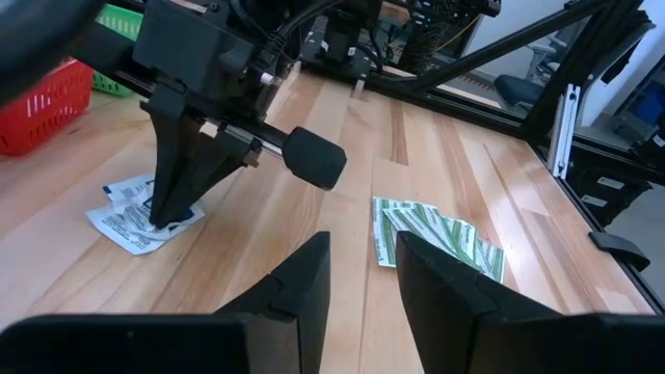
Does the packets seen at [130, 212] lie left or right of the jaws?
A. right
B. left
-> B.
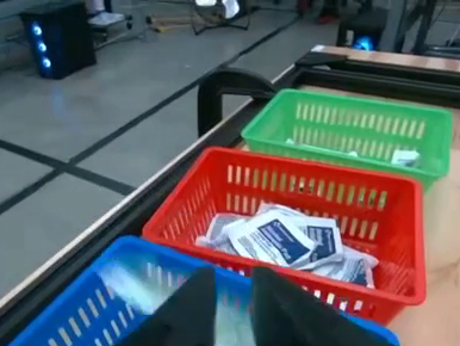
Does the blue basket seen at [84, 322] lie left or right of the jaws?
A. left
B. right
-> A.
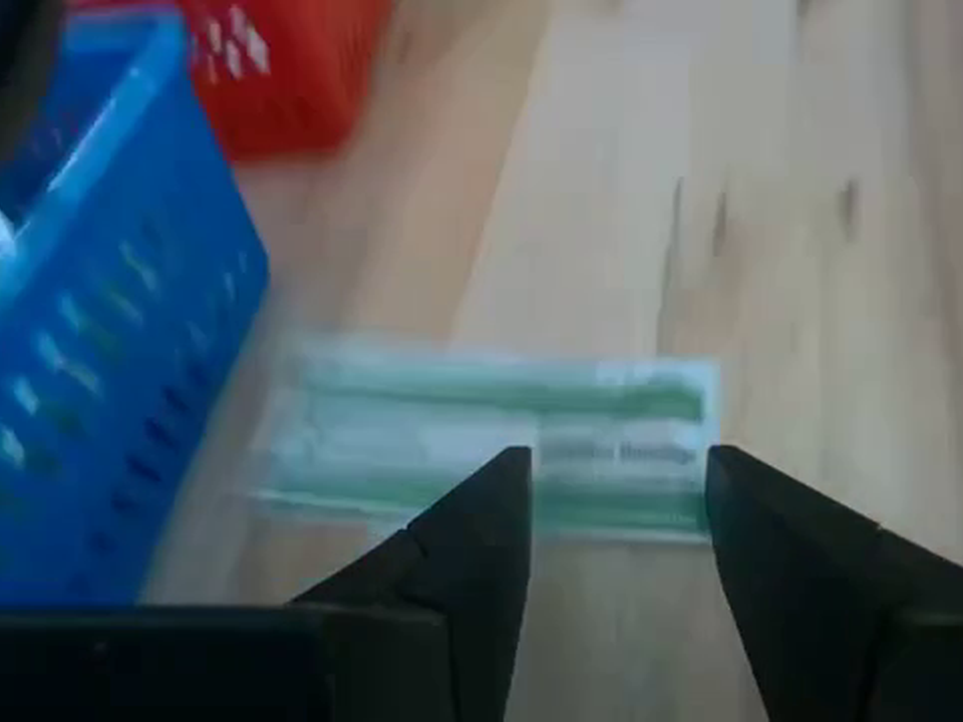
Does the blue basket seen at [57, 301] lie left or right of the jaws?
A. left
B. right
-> A.
